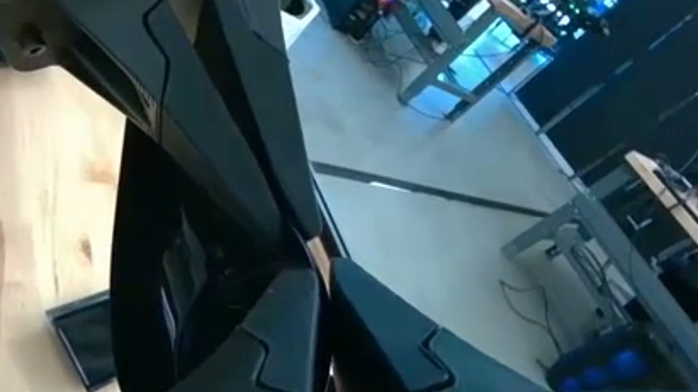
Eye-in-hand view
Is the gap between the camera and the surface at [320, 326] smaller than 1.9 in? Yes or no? no
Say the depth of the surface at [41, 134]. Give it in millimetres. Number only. 445
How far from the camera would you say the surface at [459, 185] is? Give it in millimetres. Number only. 3563
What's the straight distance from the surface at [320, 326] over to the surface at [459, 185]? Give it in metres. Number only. 3.546
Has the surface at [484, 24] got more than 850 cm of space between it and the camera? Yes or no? no
